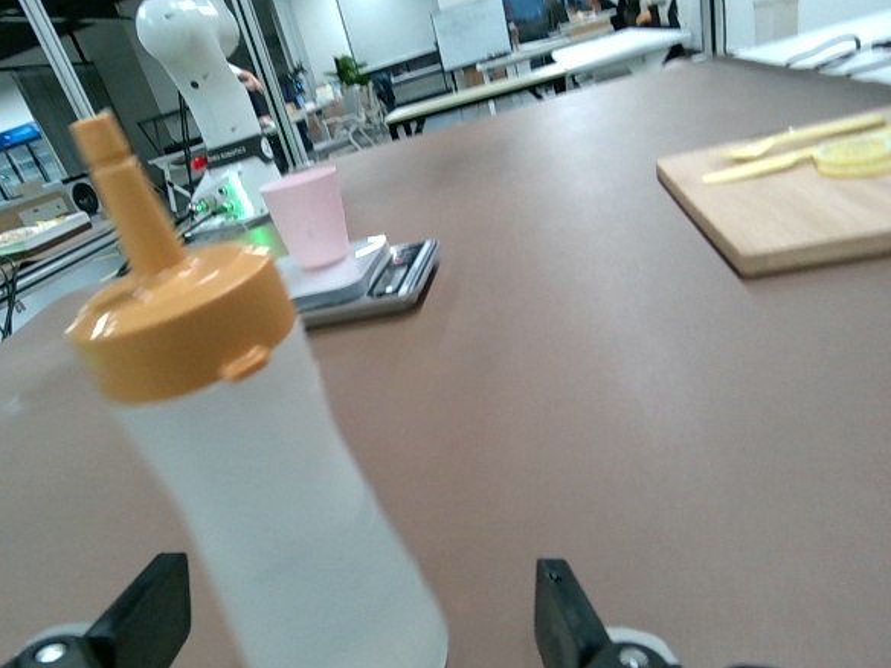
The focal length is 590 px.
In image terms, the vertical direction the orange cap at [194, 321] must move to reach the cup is up.
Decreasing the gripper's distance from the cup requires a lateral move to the left.
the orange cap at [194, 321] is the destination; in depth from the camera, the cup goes closer
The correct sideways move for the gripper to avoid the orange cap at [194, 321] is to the right.
